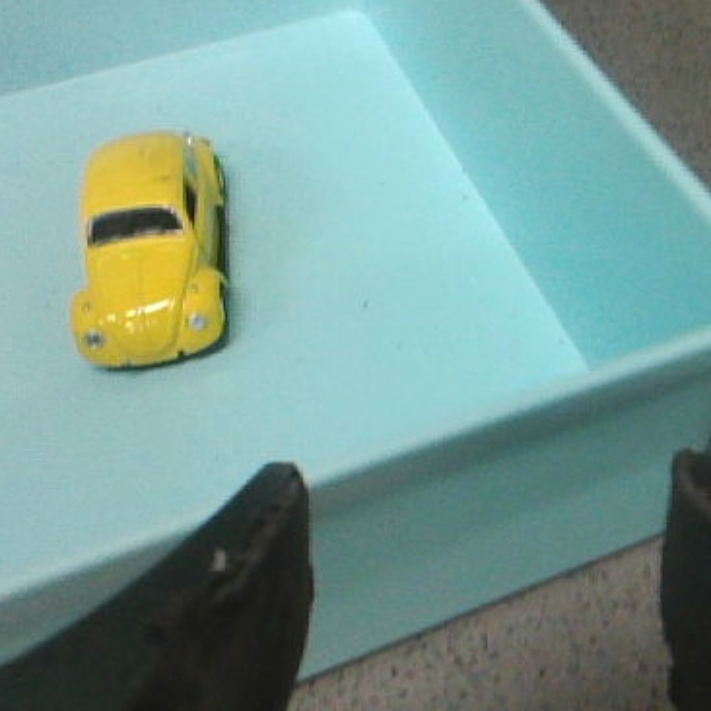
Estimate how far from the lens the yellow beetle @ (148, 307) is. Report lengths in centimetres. Approximately 29.7 cm.
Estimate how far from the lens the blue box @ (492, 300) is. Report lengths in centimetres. Approximately 32.1 cm.
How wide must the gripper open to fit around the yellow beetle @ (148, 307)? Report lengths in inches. About 1.7 in.
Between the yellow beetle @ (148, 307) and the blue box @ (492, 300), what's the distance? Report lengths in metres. Roughly 0.109 m.
